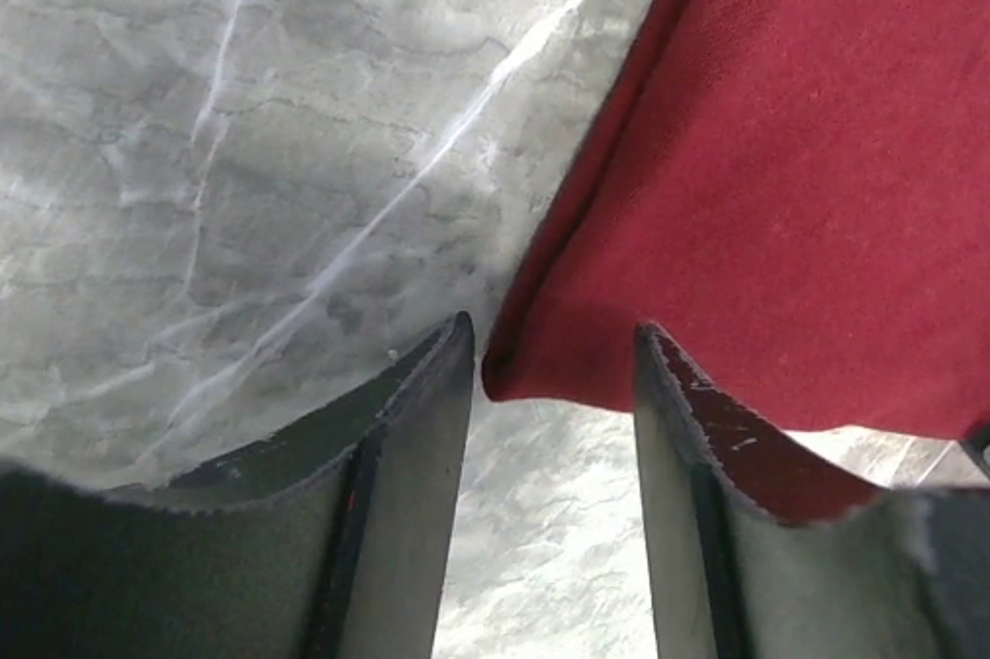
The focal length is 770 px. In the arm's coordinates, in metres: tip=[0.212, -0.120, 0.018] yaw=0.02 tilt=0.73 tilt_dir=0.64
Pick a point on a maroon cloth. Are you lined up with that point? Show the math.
Maroon cloth: pixel (916, 69)
Where the gripper would land if it went straight down: (520, 311)
Error right in the picture ≈ 0.115 m
Error up in the picture ≈ 0.036 m
Picture right, in the arm's axes = (cos(yaw), sin(yaw)) = (cos(0.02), sin(0.02)) = (1.000, 0.020)
Picture up, in the arm's axes = (-sin(yaw), cos(yaw)) = (-0.020, 1.000)
Move = error right · picture right + error up · picture up = 0.115 · (1.000, 0.020) + 0.036 · (-0.020, 1.000) = (0.114, 0.038) m
Target = tip + move = (0.212, -0.120) + (0.114, 0.038) = (0.326, -0.082) m
Distance to move = √(0.114² + 0.038²) = 0.120 m
Lined up (within 0.02 m)? 0.120 ≥ 0.02, so no
